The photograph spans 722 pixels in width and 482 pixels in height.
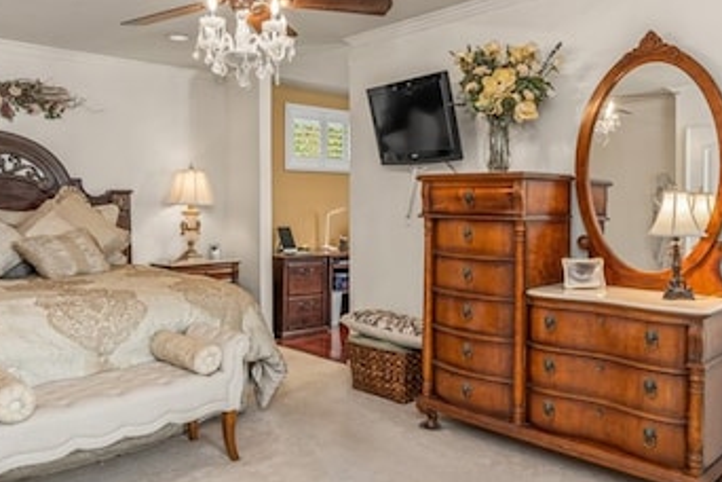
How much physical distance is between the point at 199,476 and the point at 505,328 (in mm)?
1622

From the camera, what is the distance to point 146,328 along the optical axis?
11.4 ft

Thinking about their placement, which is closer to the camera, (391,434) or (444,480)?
(444,480)

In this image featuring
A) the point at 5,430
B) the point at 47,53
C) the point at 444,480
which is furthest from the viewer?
the point at 47,53

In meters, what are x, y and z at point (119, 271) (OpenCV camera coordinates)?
(-1.65, 0.20, 4.54)

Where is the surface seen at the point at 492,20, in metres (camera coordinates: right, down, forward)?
(0.80, -1.34, 3.91)

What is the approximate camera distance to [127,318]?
3.41 meters

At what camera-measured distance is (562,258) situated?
3.48 metres

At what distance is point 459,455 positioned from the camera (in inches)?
131

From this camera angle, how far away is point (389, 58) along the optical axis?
4.57 m

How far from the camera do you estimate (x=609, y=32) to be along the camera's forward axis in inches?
133

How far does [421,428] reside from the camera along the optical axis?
12.2 feet

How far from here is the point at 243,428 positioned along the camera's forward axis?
12.3 ft

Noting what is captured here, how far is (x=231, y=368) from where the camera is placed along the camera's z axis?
3245mm

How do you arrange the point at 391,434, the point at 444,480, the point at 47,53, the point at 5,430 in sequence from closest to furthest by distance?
the point at 5,430 < the point at 444,480 < the point at 391,434 < the point at 47,53

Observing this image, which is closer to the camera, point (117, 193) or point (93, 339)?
point (93, 339)

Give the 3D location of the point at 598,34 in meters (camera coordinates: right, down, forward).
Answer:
(1.26, -1.09, 3.41)

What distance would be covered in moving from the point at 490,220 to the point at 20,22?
11.3ft

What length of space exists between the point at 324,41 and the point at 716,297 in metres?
3.24

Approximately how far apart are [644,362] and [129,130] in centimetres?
453

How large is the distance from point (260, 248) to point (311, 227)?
1.10 metres

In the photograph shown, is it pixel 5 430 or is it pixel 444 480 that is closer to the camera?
pixel 5 430

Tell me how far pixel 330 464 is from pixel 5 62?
3.96 meters
